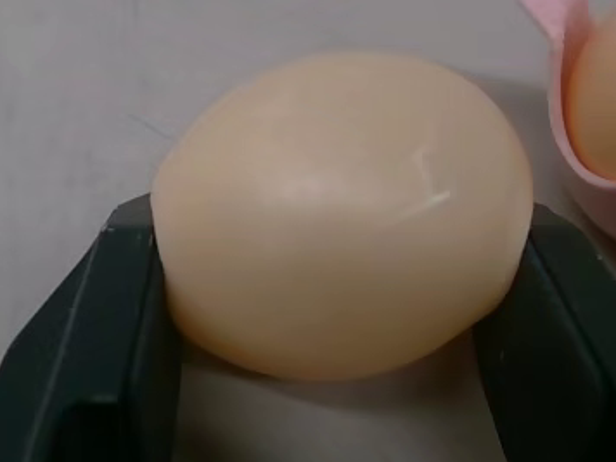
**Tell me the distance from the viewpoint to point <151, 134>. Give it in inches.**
4

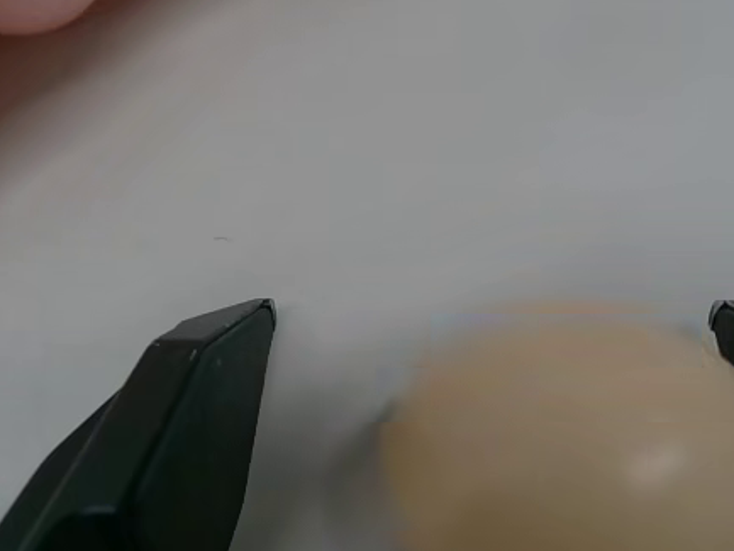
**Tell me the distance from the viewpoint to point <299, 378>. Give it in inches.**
4

